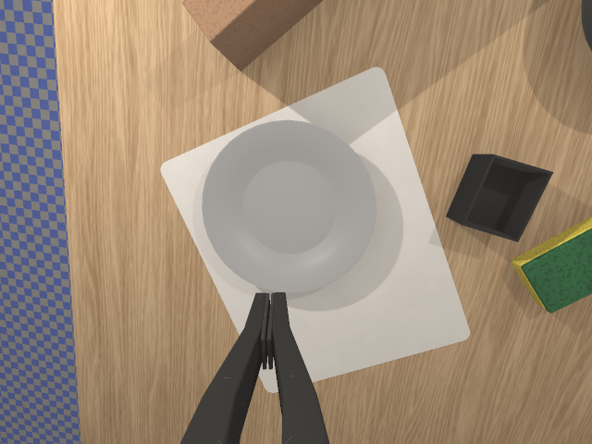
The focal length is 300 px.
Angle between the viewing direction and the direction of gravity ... 14 degrees
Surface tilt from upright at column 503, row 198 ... 88 degrees
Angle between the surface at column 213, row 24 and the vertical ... 90 degrees
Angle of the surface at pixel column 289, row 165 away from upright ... 88 degrees
